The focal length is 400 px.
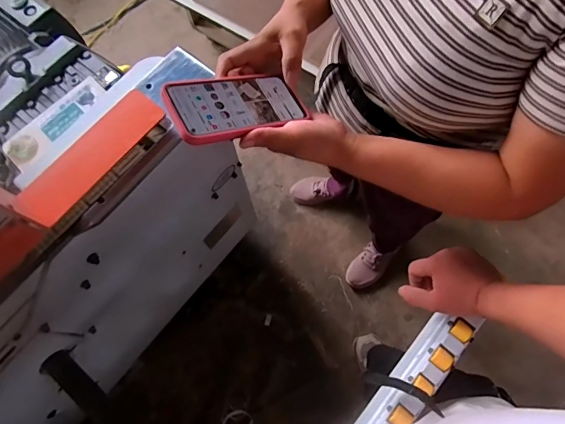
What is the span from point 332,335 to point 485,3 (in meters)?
1.190

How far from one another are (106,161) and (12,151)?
0.181 metres

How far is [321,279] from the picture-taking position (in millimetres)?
1463

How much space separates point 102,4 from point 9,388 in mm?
1676

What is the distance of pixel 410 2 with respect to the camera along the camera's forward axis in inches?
17.35

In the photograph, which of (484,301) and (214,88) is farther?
(484,301)

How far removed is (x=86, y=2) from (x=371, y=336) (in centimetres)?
189.6

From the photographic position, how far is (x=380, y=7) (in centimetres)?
46.6

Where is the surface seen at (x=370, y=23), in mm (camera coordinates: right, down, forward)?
(104, -222, 479)

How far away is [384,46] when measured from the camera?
0.469 metres

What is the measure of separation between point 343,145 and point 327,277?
1043mm

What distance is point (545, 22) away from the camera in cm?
36.2

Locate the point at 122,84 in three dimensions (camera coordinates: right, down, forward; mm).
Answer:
(-284, -226, 719)

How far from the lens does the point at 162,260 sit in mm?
1004

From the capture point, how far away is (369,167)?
1.582ft

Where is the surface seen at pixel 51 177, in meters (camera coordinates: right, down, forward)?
(-0.364, -0.054, 0.637)

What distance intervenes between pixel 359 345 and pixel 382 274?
0.255m

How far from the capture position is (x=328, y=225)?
4.945 ft

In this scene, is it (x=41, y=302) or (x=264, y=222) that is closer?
(x=41, y=302)

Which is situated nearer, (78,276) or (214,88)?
(214,88)

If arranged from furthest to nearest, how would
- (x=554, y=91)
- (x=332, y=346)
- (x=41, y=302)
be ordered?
(x=332, y=346)
(x=41, y=302)
(x=554, y=91)

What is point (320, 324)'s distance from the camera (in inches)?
55.73

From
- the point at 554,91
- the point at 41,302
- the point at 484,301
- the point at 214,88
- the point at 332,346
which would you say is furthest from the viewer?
the point at 332,346
